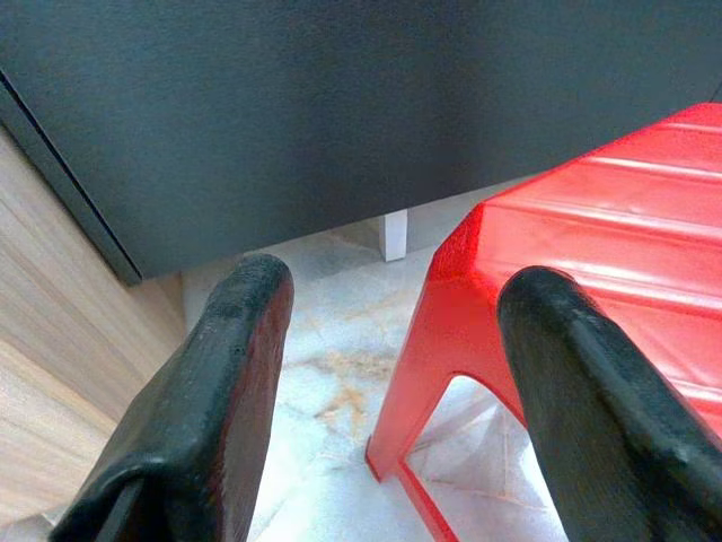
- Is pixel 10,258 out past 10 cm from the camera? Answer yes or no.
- Yes.
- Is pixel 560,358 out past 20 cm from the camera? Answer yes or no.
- No.
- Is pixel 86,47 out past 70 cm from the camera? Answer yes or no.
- No.
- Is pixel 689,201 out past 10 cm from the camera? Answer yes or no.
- Yes.
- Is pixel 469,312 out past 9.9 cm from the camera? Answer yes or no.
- Yes.
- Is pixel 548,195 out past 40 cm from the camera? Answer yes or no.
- No.
